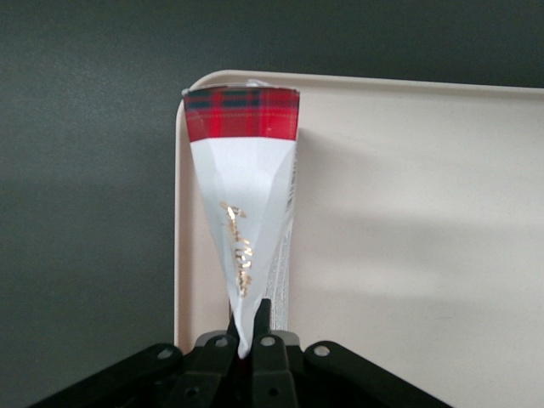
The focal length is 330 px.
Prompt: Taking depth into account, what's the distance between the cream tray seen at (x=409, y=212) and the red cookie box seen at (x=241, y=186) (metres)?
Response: Straight line: 0.154 metres.

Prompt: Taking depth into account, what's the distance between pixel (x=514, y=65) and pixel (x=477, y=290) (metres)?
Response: Straight line: 0.156 metres.

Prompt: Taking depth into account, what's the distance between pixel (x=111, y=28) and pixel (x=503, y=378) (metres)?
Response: Straight line: 0.369 metres.

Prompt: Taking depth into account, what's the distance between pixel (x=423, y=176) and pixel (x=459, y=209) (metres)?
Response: Straight line: 0.035 metres.

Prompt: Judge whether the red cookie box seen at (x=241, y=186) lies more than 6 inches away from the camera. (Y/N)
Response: N

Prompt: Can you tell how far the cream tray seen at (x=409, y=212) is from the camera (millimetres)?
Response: Around 229 millimetres.

